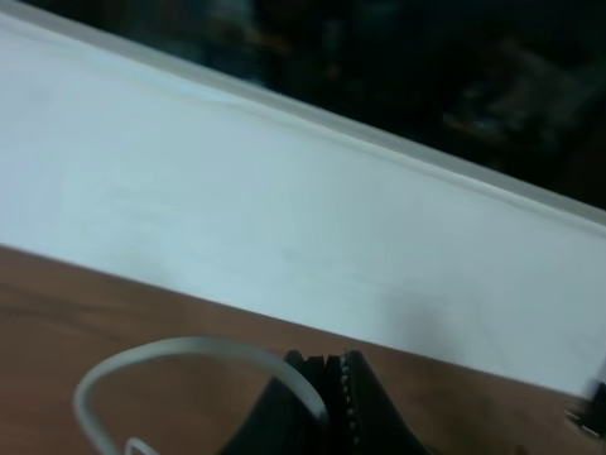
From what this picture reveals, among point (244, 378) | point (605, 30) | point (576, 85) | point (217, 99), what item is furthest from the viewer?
point (576, 85)

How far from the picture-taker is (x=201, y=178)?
620mm

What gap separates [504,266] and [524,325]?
0.154m

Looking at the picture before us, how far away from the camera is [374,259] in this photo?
679mm

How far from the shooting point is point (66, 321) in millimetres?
622

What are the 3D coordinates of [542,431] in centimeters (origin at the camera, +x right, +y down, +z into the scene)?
(44.3, 37.7, 72.8)

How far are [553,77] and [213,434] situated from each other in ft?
2.709

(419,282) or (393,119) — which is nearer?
(419,282)

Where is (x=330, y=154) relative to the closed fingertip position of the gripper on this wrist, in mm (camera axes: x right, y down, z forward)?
(35, -138, 494)

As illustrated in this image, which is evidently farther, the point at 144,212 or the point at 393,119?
the point at 393,119

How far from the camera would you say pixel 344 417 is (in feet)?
0.238

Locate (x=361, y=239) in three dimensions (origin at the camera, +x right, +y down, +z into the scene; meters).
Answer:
(0.095, 0.019, 0.659)

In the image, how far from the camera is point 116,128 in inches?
23.08

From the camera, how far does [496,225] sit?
2.079 feet

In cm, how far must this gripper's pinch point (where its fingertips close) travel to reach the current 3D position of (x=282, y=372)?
1.8

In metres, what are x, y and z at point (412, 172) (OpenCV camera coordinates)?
(0.161, -0.081, 0.596)

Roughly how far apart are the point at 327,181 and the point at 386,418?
556 mm

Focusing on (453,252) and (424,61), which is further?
(424,61)

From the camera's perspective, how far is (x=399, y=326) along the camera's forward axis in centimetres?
75.5

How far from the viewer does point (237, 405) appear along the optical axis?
59.7 cm

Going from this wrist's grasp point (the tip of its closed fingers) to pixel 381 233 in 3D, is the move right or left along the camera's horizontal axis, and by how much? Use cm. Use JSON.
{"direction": "right", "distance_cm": 12.2}

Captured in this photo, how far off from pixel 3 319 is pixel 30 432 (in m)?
0.185

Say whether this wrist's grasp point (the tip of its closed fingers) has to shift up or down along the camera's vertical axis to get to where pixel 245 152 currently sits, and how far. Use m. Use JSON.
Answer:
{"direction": "up", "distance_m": 0.142}

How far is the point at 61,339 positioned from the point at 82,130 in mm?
297

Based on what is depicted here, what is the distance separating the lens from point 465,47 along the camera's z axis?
71.6cm

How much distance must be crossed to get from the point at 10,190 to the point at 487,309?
0.811m

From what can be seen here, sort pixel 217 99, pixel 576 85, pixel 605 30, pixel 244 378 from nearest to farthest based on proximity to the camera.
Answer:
1. pixel 217 99
2. pixel 244 378
3. pixel 605 30
4. pixel 576 85
